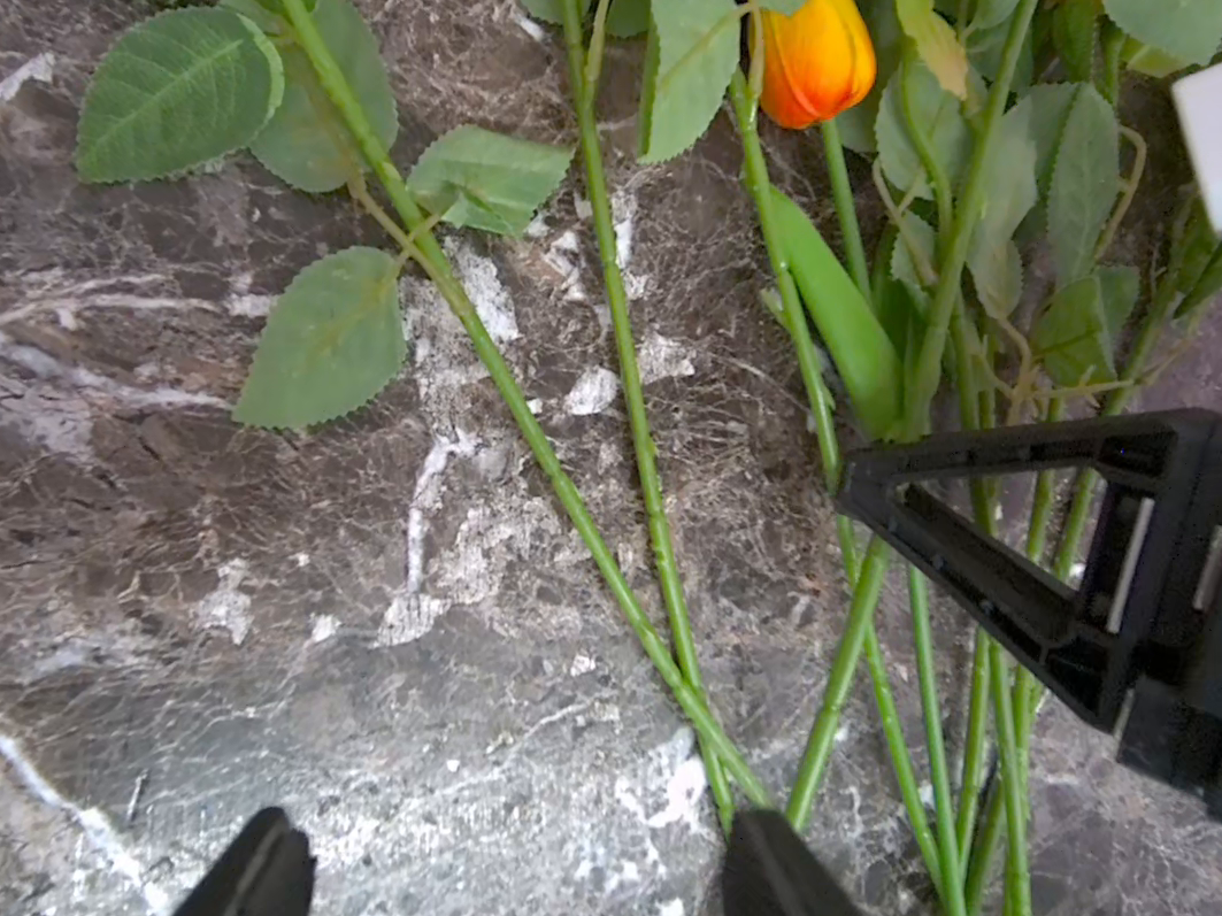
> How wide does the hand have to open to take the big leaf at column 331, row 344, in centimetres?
3.5
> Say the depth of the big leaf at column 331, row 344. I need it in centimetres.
19.6
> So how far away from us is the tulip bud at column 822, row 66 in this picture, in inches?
8.6
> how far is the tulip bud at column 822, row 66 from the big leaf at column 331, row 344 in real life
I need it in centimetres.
15.5
